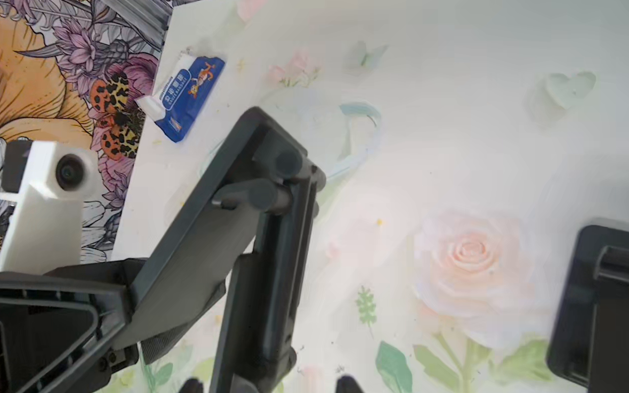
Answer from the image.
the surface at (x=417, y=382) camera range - 336mm
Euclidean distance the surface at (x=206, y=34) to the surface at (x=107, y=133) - 245mm
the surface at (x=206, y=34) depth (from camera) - 546mm
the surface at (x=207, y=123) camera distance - 508mm
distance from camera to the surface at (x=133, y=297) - 128mm
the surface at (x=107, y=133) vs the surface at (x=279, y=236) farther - The surface at (x=107, y=133)
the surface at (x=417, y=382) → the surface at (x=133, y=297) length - 294mm
